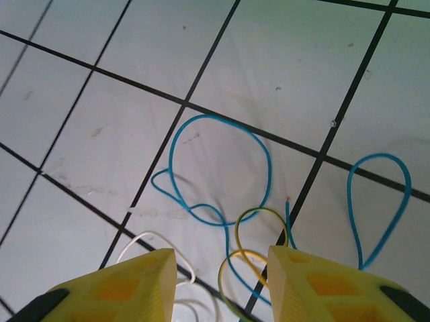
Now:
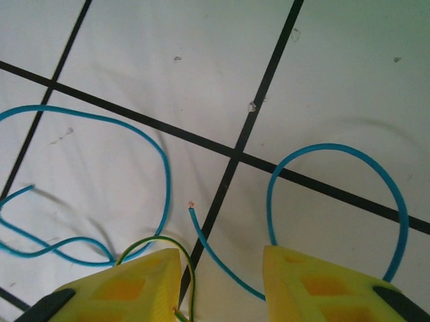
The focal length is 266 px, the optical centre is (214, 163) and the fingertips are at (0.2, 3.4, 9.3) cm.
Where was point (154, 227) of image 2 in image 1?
[258, 202]
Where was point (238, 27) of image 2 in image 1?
[324, 68]
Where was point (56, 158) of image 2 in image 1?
[185, 153]
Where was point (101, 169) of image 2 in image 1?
[219, 161]
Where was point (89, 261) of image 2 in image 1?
[209, 222]
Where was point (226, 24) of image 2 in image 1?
[314, 66]
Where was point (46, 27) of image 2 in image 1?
[181, 66]
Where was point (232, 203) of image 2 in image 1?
[317, 190]
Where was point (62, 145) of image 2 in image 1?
[191, 145]
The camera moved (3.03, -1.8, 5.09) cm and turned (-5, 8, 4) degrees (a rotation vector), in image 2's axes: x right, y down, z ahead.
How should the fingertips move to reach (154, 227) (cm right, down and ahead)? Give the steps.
In image 1: (258, 202)
Lens distortion: small
Without the rotation = (258, 202) rotated by (5, -8, -4) degrees = (222, 176)
Shift in x = 222 - 154 = 68 px
Pixels from centre = 222 - 214 = 8 px
Depth = (focal length * move right - pixels from centre * move ahead) / shift = (266 * 3.03 - 8 * 5.09) / 68 = (805.98 - 40.72) / 68 = 765.26 / 68 = 11.3 cm
Right of the camera = (x - centre x) * depth / focal length = (154 - 214) * 11.3 / 266 = -2.5 cm
Down from the camera = (y - centre y) * depth / focal length = (227 - 163) * 11.3 / 266 = 2.7 cm
Offset = (right, down, depth) - fingertips = (-2.5, 2.7, 11.3) - (0.2, 3.4, 9.3) = (-2.7, -0.7, 2.0) cm
Between the fingers? no
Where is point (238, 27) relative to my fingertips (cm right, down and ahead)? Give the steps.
In image 1: (324, 68)
Lens distortion: small
Without the rotation = (324, 68) rotated by (5, -8, -4) degrees = (278, 40)
Shift in x = 278 - 238 = 40 px
Pixels from centre = 278 - 214 = 64 px
Depth = (focal length * move right - pixels from centre * move ahead) / shift = (266 * 3.03 - 64 * 5.09) / 40 = (805.98 - 325.76) / 40 = 480.22 / 40 = 12.0 cm
Right of the camera = (x - centre x) * depth / focal length = (238 - 214) * 12.0 / 266 = 1.1 cm
Down from the camera = (y - centre y) * depth / focal length = (27 - 163) * 12.0 / 266 = -6.1 cm
Offset = (right, down, depth) - fingertips = (1.1, -6.1, 12.0) - (0.2, 3.4, 9.3) = (0.9, -9.5, 2.7) cm
Between the fingers? no
